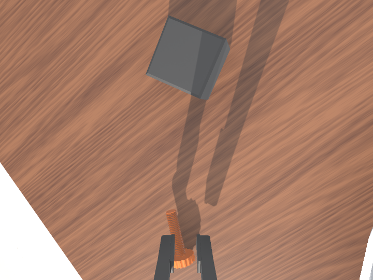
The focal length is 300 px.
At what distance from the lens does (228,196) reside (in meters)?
0.162

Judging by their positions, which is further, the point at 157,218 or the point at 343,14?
the point at 157,218

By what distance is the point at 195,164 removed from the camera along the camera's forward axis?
0.539ft

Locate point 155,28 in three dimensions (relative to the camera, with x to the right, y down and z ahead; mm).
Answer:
(-16, -60, 160)

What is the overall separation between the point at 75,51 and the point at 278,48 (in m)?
0.111

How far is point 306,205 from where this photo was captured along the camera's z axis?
154mm

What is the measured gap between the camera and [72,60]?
0.172 metres

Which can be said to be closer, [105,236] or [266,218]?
[266,218]

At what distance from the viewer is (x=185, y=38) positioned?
130 millimetres

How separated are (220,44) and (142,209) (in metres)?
0.101

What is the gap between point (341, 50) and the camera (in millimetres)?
143

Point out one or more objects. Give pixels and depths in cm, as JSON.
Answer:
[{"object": "block", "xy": [188, 58], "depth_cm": 13.1}, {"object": "bolt", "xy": [180, 252], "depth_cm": 16.1}]

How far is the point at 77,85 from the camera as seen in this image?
174 millimetres

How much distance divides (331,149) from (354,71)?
0.038 m

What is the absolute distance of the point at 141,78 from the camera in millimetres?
165

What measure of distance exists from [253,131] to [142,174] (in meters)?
0.067

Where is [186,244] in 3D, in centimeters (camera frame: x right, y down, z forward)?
(0.0, 5.9, 17.1)
